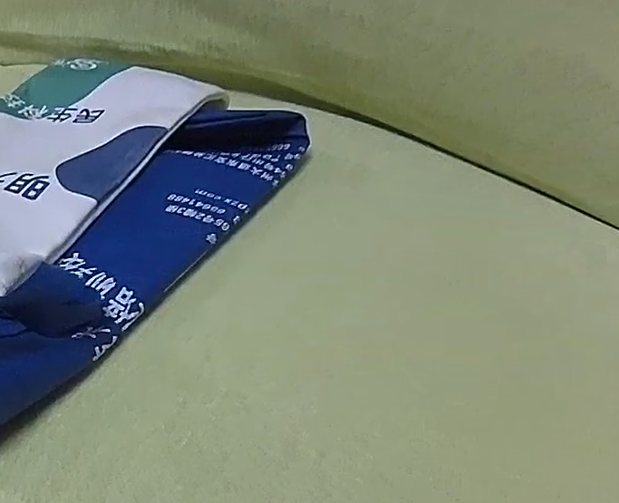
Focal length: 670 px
For this image, is the camera closer to the spot at <2, 246> or not, when compared with the spot at <596, 8>? (yes/no)
Yes.
From the camera's point of view, is the spot at <454, 428> more than 10 cm away? (yes/no)
Yes.
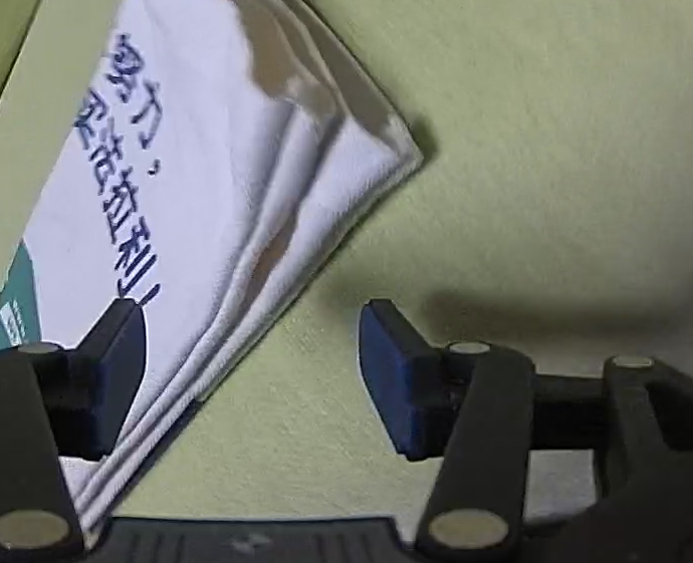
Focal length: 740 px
For this image, is the camera closer to the spot at <29, 67> or not, when compared with the spot at <543, 123>? (yes/no)
No.
From the camera's point of view, is the spot at <419, 42> more than 10 cm away? (yes/no)
Yes.
